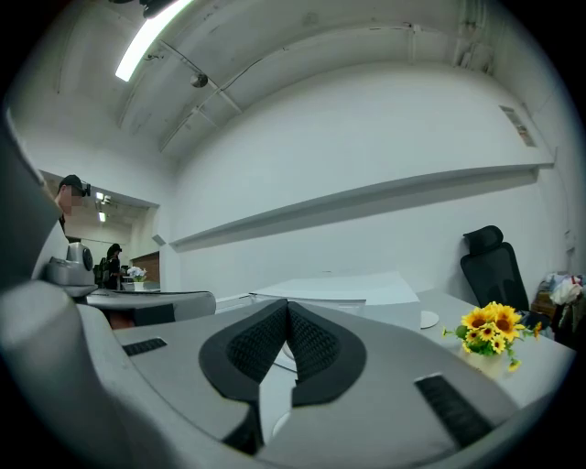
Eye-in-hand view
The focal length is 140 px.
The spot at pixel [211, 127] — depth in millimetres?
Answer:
The spot at pixel [211, 127] is at a depth of 1619 mm.
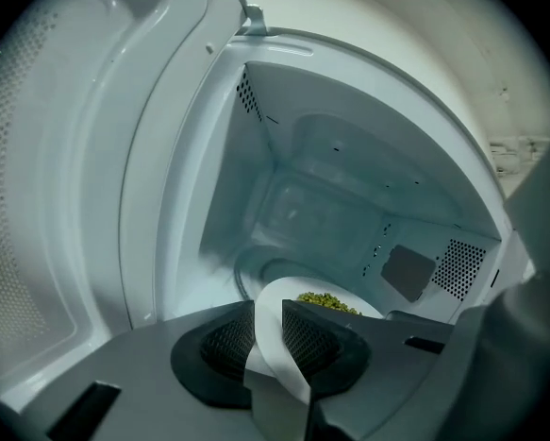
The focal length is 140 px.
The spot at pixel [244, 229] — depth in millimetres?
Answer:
The spot at pixel [244, 229] is at a depth of 291 mm.
